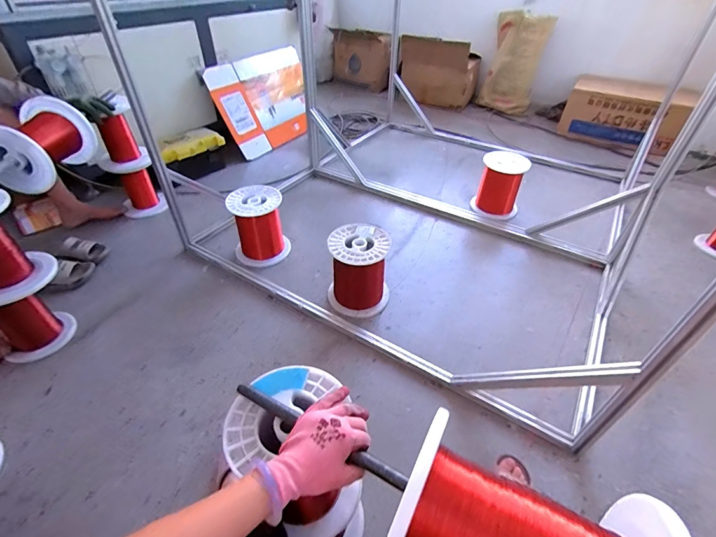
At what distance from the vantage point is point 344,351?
1.09 metres

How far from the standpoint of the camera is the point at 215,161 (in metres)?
1.85

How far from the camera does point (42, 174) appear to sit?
1.09 meters

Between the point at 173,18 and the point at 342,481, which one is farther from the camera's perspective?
the point at 173,18

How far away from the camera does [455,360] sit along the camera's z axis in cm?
112.7

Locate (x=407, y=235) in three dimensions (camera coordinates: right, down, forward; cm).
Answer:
(20.7, -14.0, 153.3)

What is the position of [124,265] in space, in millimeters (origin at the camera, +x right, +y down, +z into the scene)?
(-885, -11, 1383)

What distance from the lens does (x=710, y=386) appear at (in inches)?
39.94

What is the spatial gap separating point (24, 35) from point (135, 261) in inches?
41.26

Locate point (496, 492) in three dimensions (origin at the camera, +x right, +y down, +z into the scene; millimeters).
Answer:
(143, 231, 377)

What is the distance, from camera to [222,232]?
149.9 cm

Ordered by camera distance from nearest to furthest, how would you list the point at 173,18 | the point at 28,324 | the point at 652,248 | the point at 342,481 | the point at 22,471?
the point at 342,481 → the point at 22,471 → the point at 28,324 → the point at 652,248 → the point at 173,18

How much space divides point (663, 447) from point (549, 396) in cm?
26.4

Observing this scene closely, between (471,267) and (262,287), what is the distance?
2.565ft

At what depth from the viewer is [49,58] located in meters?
1.36

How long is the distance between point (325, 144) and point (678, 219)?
5.392 feet

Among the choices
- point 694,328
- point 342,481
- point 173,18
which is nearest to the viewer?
point 342,481

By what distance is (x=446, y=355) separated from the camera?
1139 millimetres

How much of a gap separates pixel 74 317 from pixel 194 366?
49.3 cm

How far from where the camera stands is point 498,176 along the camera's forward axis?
5.140 ft

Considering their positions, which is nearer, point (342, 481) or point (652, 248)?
point (342, 481)

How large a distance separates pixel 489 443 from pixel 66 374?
3.799 ft
